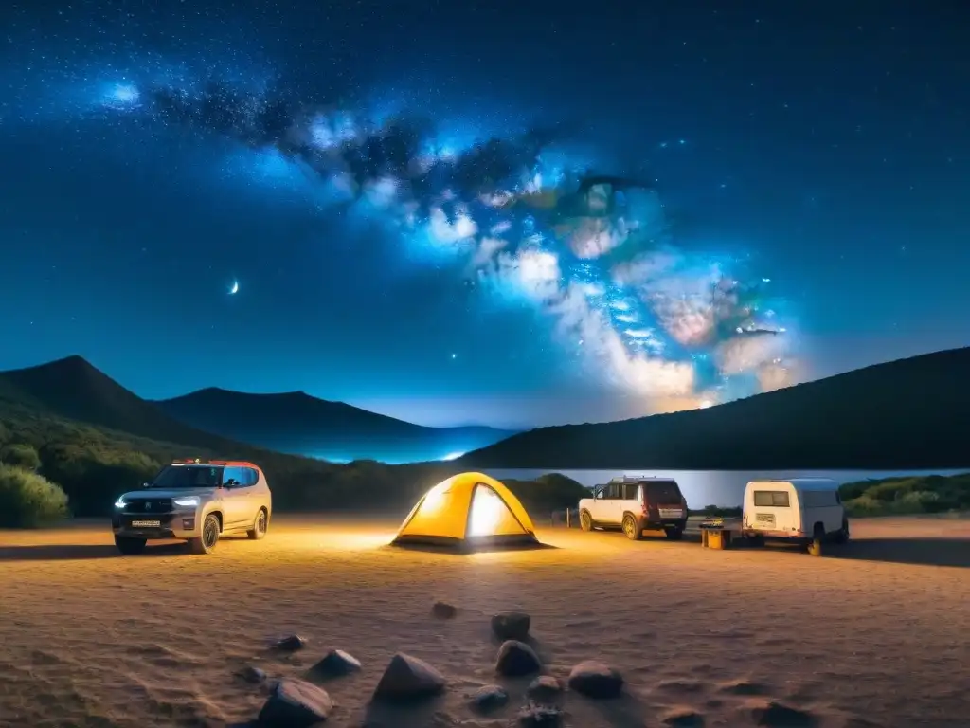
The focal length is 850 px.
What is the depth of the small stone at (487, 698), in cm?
732.0
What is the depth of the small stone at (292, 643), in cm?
910.9
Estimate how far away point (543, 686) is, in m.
7.625
